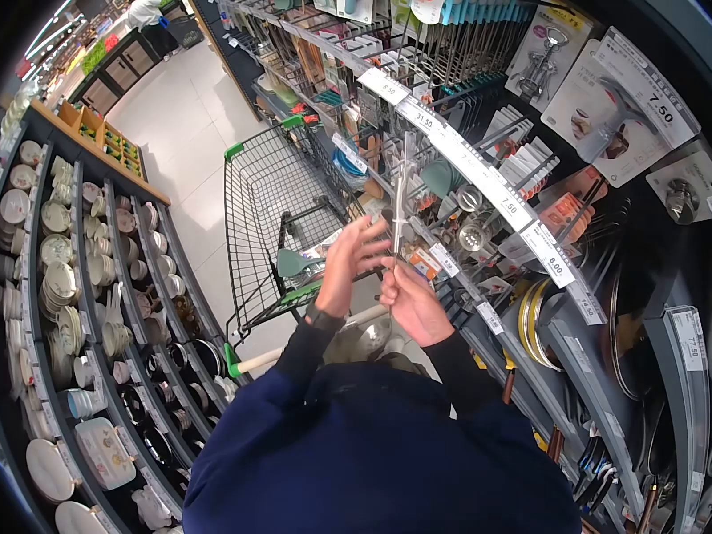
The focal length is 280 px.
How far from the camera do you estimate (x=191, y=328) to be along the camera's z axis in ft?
5.15

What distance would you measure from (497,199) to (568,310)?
281mm

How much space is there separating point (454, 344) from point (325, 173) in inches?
44.41

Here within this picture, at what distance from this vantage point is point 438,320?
364 mm

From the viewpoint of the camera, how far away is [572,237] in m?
0.36

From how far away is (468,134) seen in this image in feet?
1.71

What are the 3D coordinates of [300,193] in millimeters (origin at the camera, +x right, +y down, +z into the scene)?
(-266, -351, 1265)

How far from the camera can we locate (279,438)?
26.4 centimetres

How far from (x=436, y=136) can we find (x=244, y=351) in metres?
1.78

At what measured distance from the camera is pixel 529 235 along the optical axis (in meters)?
0.33

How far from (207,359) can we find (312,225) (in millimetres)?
991

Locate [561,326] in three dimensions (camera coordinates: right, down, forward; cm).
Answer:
(38.4, 11.0, 40.2)

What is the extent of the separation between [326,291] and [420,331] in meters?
0.15

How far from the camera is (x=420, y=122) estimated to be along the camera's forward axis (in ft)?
1.28

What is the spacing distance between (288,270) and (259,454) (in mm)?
950

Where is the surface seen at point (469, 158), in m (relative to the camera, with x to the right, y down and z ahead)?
(0.163, -0.162, 0.357)

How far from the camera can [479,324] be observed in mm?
980

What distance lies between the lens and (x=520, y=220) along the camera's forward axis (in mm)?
334
